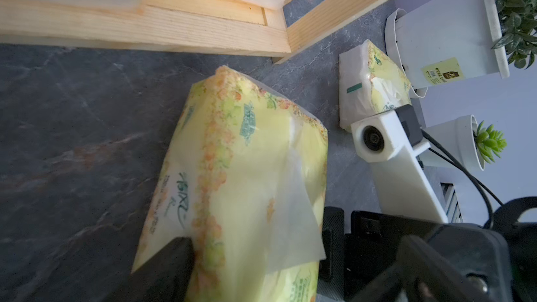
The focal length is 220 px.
1. Are the gripper fingertips closer than 20 inches to the yellow-green tissue pack @ (374,84)?
A. No B. Yes
B. Yes
